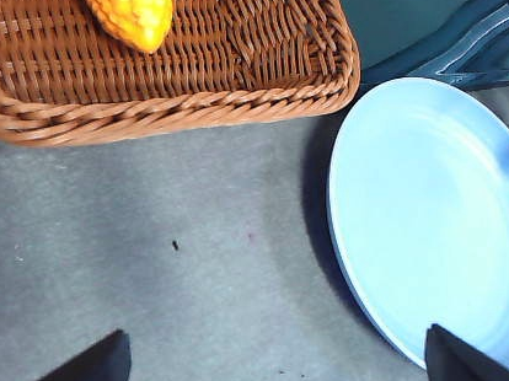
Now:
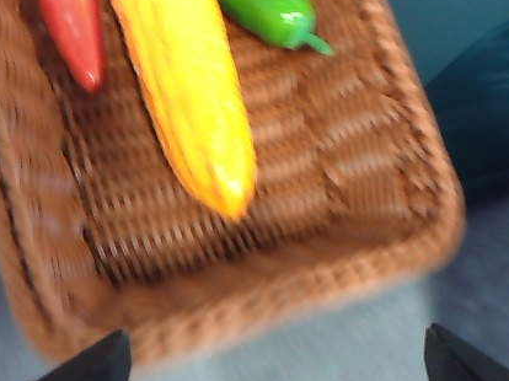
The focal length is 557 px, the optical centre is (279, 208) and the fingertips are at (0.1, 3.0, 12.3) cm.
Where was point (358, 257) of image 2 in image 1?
[272, 93]
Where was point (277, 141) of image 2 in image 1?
[190, 15]
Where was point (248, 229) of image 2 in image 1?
[162, 84]
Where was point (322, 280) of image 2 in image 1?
[239, 107]
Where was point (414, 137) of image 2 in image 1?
[318, 3]
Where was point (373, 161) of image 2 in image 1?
[280, 31]
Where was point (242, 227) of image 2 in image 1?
[156, 82]
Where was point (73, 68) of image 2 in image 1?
out of view
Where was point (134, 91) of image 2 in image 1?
out of view
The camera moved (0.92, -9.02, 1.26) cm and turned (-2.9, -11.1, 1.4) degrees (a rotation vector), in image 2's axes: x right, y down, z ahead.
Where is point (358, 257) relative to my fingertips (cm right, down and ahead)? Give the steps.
Same point in image 1: (272, 93)
Lens distortion: small
Corrected for the turn = (272, 93) rotated by (2.9, 11.1, -1.4) degrees = (378, 60)
Shift in y = 60 − 257 = -197 px
Pixels from centre = 60 − 208 = -148 px
Depth = (focal length × move down − pixels from centre × move ahead) ÷ shift = (557 × (-9.02) − (-148) × 1.26) ÷ (-197) = (-5024.14 − (-186.48)) ÷ (-197) = -4837.66 ÷ (-197) = 24.6 cm
Right of the camera = (x − centre x) × depth ÷ focal length = (358 − 279) × 24.6 ÷ 557 = 3.5 cm
Down from the camera = (y − centre y) × depth ÷ focal length = (257 − 208) × 24.6 ÷ 557 = 2.2 cm
From the fingertips = (right, down, depth) − fingertips = (3.5, 2.2, 24.6) − (0.1, 3.0, 12.3) = (3.4, -0.8, 12.3) cm
Is that point where the fingertips would close? no
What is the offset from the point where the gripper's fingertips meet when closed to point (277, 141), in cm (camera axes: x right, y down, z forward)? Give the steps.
Same point in image 1: (190, 15)
Lens distortion: small
Corrected for the turn = (190, 15) rotated by (2.9, 11.1, -1.4) degrees = (293, -14)
Shift in y = -14 − 141 = -155 px
Pixels from centre = -14 − 208 = -222 px
Depth = (focal length × move down − pixels from centre × move ahead) ÷ shift = (557 × (-9.02) − (-222) × 1.26) ÷ (-155) = (-5024.14 − (-279.72)) ÷ (-155) = -4744.42 ÷ (-155) = 30.6 cm
Right of the camera = (x − centre x) × depth ÷ focal length = (277 − 279) × 30.6 ÷ 557 = -0.1 cm
Down from the camera = (y − centre y) × depth ÷ focal length = (141 − 208) × 30.6 ÷ 557 = -3.7 cm
From the fingertips = (right, down, depth) − fingertips = (-0.1, -3.7, 30.6) − (0.1, 3.0, 12.3) = (-0.2, -6.7, 18.3) cm
Is that point where the fingertips would close? no
